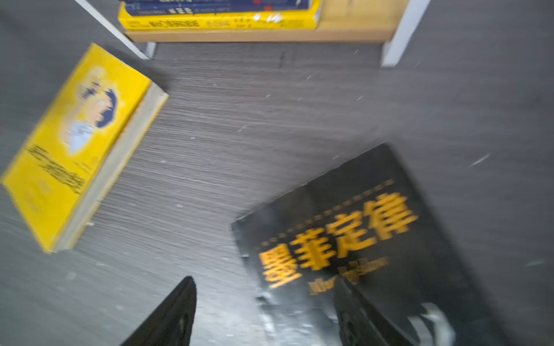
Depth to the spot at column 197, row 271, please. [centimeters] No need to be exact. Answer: 19 cm
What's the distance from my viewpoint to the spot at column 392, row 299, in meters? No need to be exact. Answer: 0.13 m
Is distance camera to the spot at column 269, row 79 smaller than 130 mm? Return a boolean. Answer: false
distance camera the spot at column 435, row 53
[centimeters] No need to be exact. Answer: 17 cm
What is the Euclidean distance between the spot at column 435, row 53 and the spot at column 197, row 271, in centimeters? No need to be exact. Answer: 29 cm
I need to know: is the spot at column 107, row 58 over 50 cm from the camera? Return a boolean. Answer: false
